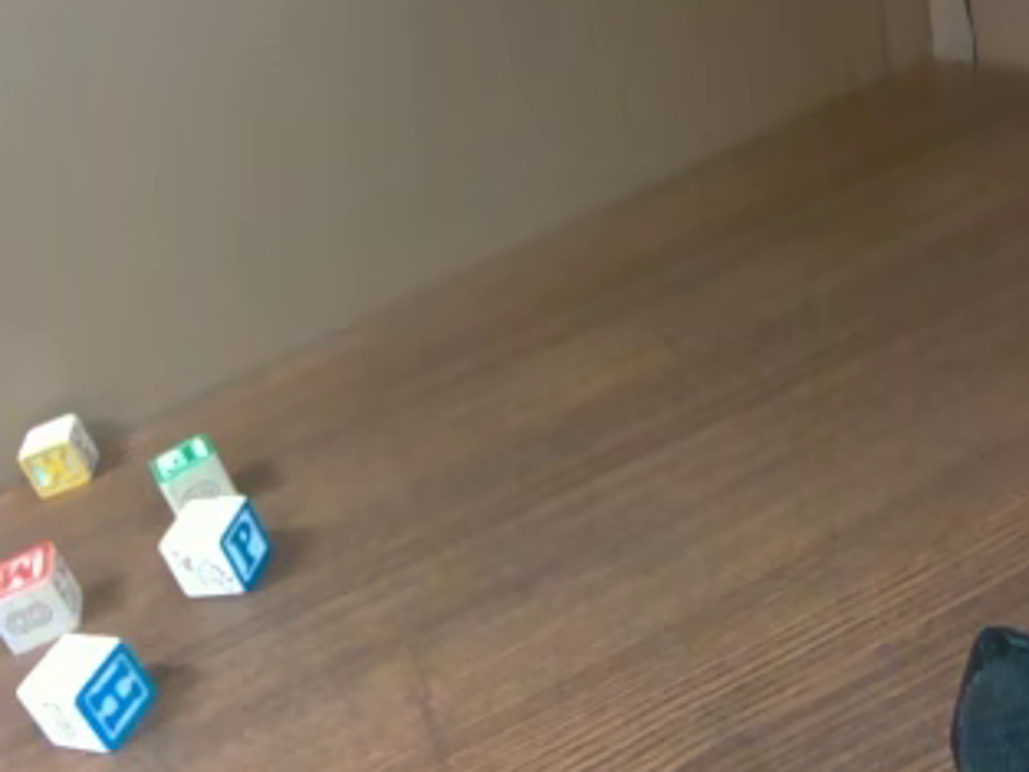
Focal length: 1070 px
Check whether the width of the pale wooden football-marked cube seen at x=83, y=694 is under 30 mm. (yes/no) no
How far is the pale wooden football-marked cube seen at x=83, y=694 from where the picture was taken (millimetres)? 384 mm
